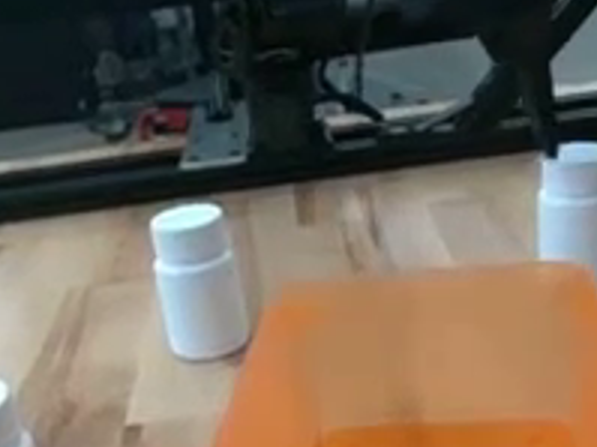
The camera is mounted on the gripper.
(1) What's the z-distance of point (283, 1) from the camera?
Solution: Close to 66.2 cm.
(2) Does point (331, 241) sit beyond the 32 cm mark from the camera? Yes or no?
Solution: yes
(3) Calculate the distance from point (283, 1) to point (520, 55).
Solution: Looks like 24.5 cm.
